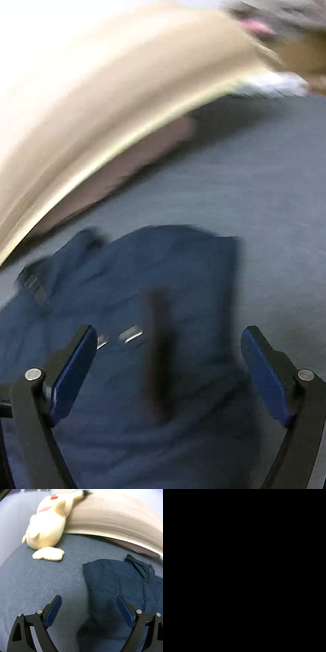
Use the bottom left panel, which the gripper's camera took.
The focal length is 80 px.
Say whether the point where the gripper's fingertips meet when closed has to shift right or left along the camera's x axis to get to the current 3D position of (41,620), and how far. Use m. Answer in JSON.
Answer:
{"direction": "left", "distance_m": 0.053}

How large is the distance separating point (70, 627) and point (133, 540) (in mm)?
533

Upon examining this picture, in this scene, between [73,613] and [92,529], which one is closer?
[73,613]

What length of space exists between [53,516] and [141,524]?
1.552 ft

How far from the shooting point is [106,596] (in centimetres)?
16.9

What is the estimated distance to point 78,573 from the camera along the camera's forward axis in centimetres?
23.0

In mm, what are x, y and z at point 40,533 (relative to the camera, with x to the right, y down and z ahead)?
(-149, -134, 223)

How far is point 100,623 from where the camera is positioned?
0.129 metres

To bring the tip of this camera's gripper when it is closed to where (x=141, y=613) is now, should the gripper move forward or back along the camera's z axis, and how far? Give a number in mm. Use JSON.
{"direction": "back", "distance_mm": 74}

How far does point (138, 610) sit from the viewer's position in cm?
6.0

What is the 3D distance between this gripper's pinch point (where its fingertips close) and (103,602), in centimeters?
5.7

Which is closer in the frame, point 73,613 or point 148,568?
point 73,613

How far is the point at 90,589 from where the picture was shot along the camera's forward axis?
0.181 metres

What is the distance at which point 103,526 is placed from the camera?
0.382m

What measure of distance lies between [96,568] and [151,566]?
1.065 ft

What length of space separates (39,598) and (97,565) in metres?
0.186

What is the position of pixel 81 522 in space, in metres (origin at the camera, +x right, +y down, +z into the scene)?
(-0.008, -0.286, 0.399)

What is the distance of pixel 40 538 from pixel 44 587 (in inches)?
6.87

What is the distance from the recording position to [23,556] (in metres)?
0.253

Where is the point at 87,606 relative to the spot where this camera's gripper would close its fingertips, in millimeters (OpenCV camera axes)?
(3, 41, 37)

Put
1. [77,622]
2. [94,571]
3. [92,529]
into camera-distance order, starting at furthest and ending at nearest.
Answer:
[92,529] → [94,571] → [77,622]

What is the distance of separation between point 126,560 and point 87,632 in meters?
0.304

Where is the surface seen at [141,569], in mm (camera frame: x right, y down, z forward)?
(233, -6, 235)

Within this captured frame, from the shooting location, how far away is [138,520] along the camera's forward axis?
285mm

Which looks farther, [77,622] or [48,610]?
[77,622]

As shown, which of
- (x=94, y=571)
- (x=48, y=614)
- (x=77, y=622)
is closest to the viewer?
(x=48, y=614)

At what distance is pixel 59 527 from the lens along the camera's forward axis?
260 mm
